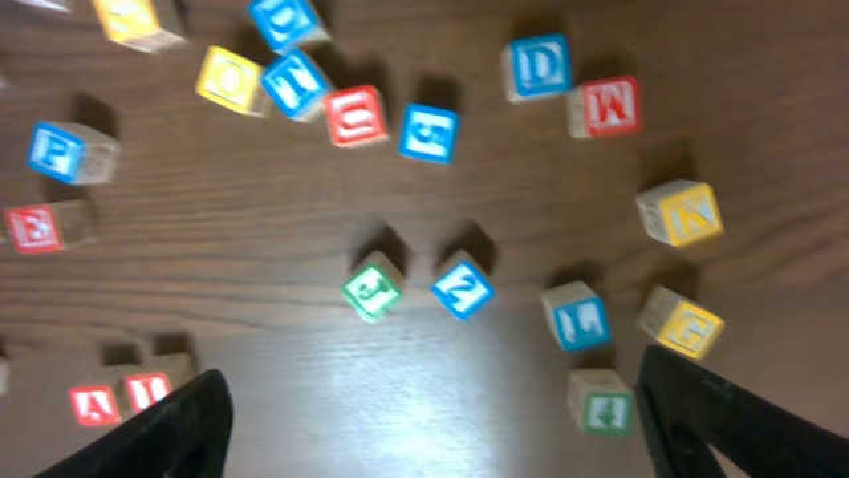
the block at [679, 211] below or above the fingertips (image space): Above.
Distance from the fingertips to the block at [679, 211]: 22.7 cm.
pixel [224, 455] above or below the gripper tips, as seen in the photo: Below.
